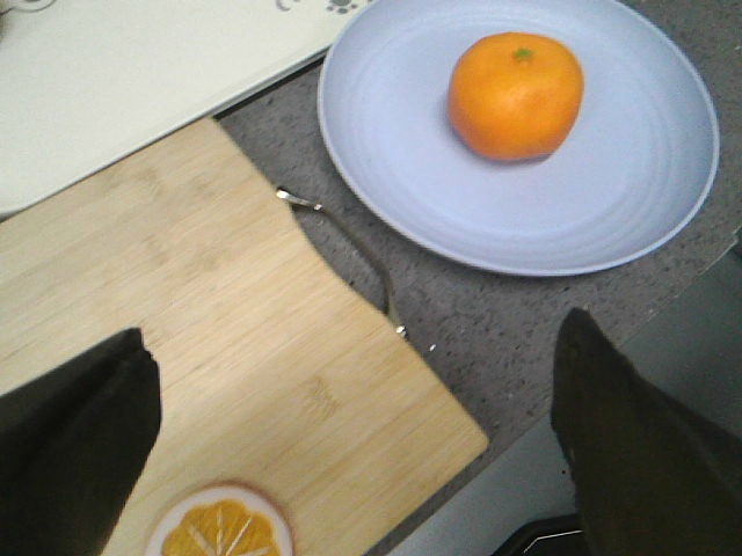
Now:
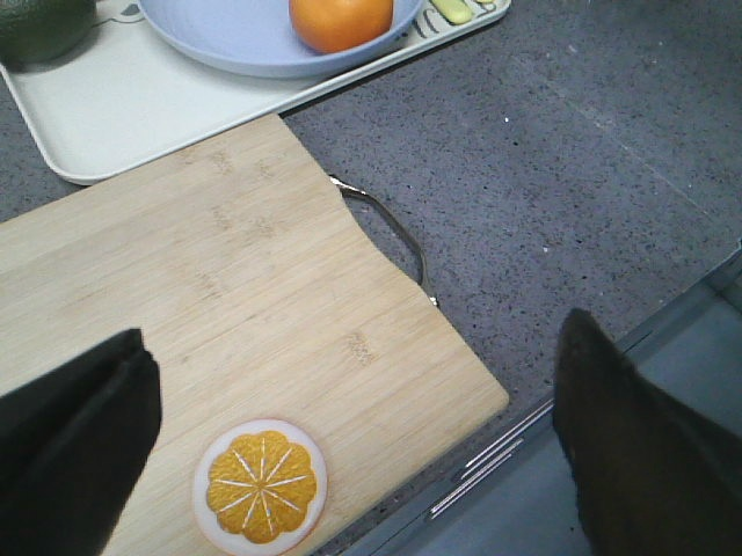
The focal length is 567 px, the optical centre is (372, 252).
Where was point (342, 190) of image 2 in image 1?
[293, 206]
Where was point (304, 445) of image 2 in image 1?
[264, 513]
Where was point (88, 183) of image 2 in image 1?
[4, 217]
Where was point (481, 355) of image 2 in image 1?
[458, 388]
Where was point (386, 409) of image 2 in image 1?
[354, 465]
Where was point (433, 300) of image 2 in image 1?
[401, 331]
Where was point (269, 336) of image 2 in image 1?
[219, 389]
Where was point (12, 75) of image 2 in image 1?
out of view
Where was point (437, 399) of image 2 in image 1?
[410, 448]
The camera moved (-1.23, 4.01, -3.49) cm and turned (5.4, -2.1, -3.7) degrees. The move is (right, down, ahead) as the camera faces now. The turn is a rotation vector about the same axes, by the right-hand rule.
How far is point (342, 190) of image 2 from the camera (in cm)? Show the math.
Match in image 1: (293, 206)
Lens distortion: small
With the camera's turn undone = (293, 206) rotated by (-5.4, 2.1, 3.7) degrees = (316, 255)
Disparity in y = 255 - 190 = 65 px
Pixels from centre = 255 - 252 = 3 px
Depth = (focal length * move down - pixels from centre * move ahead) / disparity = (567 * 4.01 - 3 * (-3.49)) / 65 = (2273.67 - (-10.47)) / 65 = 2284.14 / 65 = 35.1 cm
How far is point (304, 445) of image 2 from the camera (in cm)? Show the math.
Match in image 1: (264, 513)
Lens distortion: small
With the camera's turn undone = (264, 513) rotated by (-5.4, 2.1, 3.7) degrees = (262, 571)
Disparity in y = 571 - 445 = 126 px
Pixels from centre = 571 - 252 = 319 px
Depth = (focal length * move down - pixels from centre * move ahead) / disparity = (567 * 4.01 - 319 * (-3.49)) / 126 = (2273.67 - (-1113.31)) / 126 = 3386.98 / 126 = 26.9 cm
